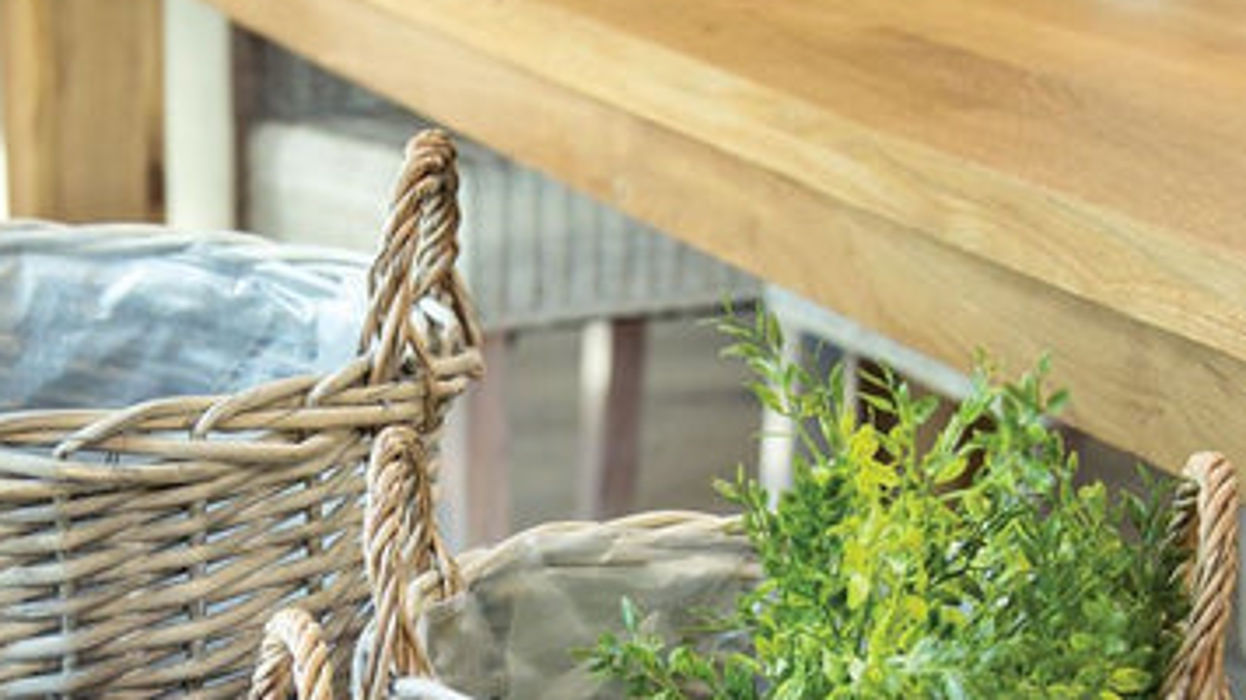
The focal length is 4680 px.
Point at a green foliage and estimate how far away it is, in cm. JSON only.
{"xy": [915, 582], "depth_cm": 171.1}
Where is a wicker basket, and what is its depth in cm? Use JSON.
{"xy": [22, 502], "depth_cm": 179.2}
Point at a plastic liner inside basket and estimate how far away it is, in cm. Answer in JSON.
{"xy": [103, 313], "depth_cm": 213.9}
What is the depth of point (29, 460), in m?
1.779
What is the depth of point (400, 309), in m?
1.858
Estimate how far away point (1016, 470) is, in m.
1.715
